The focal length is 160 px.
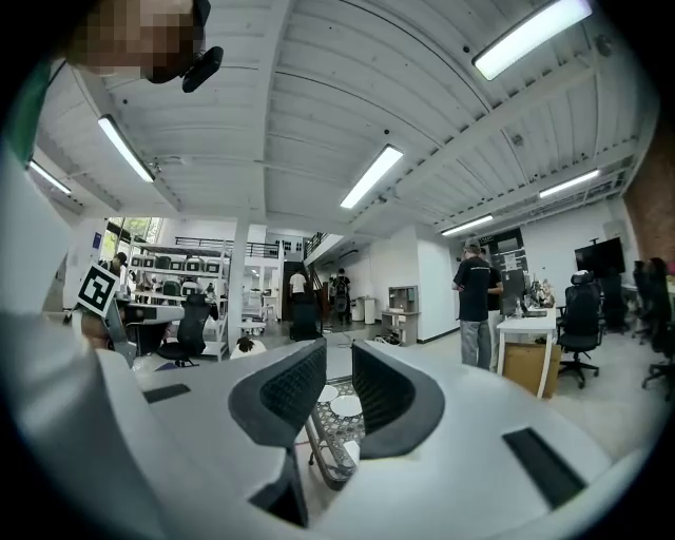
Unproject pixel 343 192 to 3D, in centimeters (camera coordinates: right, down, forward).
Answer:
(3.9, -126.0, 266.4)

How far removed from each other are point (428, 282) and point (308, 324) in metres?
2.820

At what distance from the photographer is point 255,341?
1597 mm

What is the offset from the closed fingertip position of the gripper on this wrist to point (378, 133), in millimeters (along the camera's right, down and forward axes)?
(426, -1531, 1372)

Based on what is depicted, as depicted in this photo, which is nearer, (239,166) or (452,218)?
(239,166)

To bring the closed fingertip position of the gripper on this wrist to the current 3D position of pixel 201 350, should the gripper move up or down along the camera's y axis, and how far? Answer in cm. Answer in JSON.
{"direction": "down", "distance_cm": 110.2}

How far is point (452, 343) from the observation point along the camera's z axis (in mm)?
2777

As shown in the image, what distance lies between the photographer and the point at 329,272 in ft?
18.396

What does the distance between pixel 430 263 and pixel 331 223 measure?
261.3cm

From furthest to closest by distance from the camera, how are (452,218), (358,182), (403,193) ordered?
(452,218) > (403,193) > (358,182)

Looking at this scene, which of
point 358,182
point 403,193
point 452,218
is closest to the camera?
point 358,182

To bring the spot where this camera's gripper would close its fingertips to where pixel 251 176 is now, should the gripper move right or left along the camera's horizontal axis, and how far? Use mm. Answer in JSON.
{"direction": "left", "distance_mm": 1402}

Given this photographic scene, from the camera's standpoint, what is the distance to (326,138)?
5.165ft

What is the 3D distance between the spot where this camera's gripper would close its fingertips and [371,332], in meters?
4.058

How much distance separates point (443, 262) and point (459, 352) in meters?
2.312

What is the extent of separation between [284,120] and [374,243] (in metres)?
4.120

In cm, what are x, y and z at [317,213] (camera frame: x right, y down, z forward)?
(-51.8, -112.9, 345.4)

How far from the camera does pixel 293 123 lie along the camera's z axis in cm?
134.6

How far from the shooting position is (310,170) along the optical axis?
6.915 ft

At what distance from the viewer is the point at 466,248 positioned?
1.503 metres

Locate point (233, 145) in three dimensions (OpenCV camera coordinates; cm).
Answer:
(-134.5, -148.9, 148.4)

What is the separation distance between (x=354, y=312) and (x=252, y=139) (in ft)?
16.033

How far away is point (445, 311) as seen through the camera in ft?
11.449

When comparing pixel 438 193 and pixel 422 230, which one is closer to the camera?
pixel 438 193

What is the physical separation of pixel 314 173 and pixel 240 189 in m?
1.452

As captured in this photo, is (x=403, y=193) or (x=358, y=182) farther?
(x=403, y=193)

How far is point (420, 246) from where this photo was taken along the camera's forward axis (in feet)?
11.583
